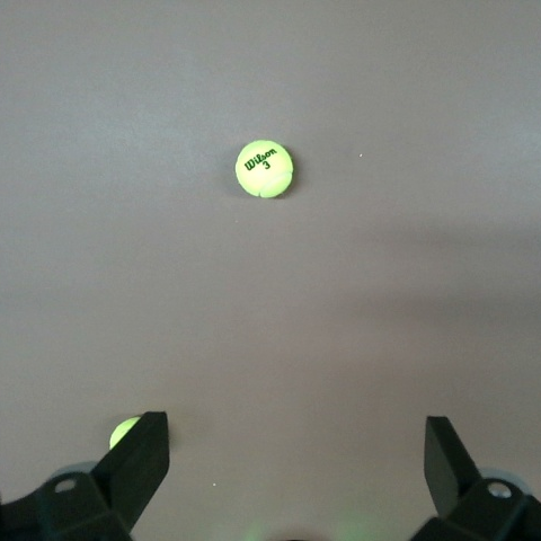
Operator question: how far should I jog the arm left/right and up/down to center on the tennis ball at pixel (265, 168)? Tell me briefly. I'd say 5.9 cm to the left and 15.5 cm up.
How much further along its pointing direction must the tool tip go to reach the level of the tennis ball at pixel (265, 168)? Tell me briefly. 35.6 cm in the pointing direction.
